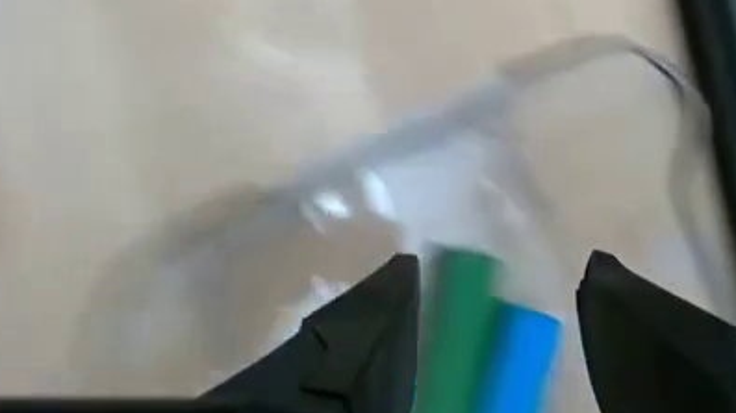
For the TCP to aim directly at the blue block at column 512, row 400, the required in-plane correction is 1 cm to the right and 12 cm down.
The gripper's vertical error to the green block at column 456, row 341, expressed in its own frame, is 9 cm down.
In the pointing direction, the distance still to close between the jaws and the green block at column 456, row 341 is 11 cm.
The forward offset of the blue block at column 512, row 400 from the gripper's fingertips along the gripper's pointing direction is 10 cm.
